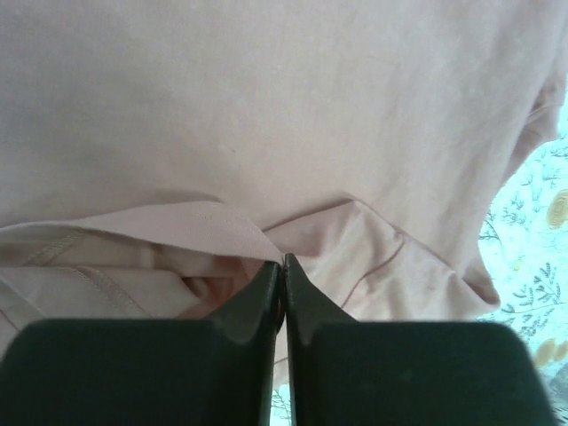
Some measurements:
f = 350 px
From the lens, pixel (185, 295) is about 16 cm away.
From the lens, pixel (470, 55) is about 22 cm away.
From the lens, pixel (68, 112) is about 14 cm away.
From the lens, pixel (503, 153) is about 26 cm away.
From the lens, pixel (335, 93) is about 19 cm away.
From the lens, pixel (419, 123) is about 22 cm away.
